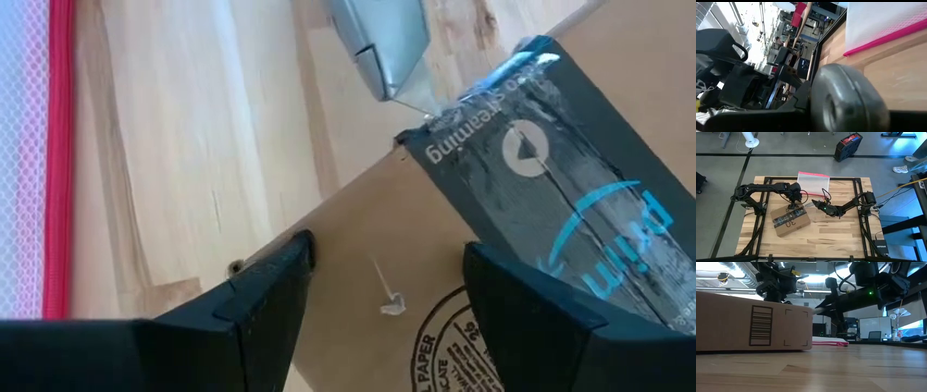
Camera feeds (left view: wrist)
**Question:** How deep is the tape at pixel x=554, y=207 relative to the fingertips, in the gripper's pointing direction?
**Answer:** about 0.006 m

**Question:** From the wrist cam's point of view, where is the tape at pixel x=554, y=207 relative to the gripper's aim, horizontally and vertically?
**Answer:** right: 0.054 m and up: 0.016 m

